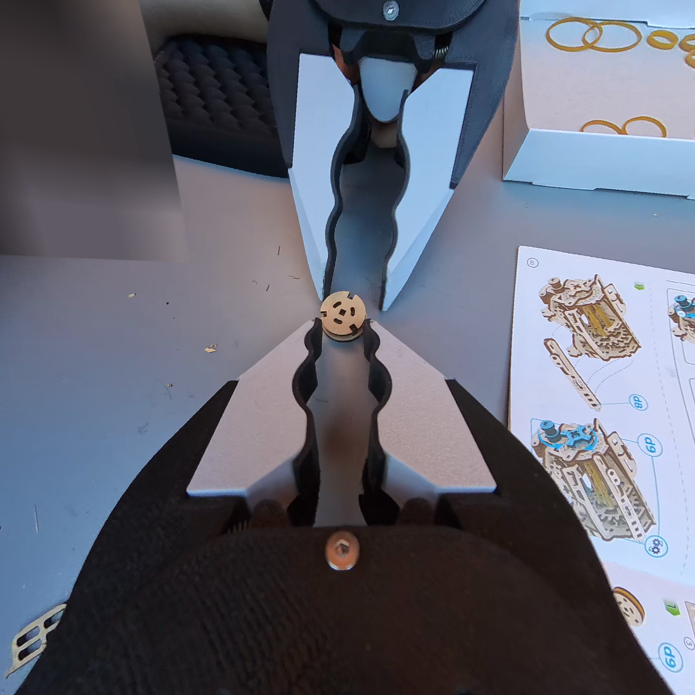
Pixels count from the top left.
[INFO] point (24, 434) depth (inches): 6.1
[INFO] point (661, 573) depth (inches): 4.7
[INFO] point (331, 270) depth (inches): 6.0
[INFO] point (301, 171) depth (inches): 5.3
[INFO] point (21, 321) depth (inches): 6.9
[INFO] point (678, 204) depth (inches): 7.1
